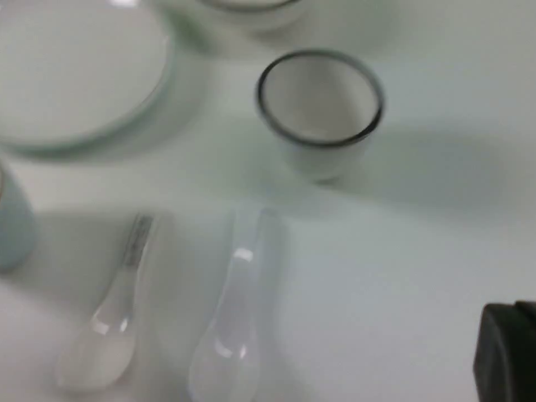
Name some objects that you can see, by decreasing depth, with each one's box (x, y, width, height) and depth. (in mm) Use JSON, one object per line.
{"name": "white spoon", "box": [188, 211, 77, 191], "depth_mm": 308}
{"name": "white spoon", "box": [55, 214, 105, 178], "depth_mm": 306}

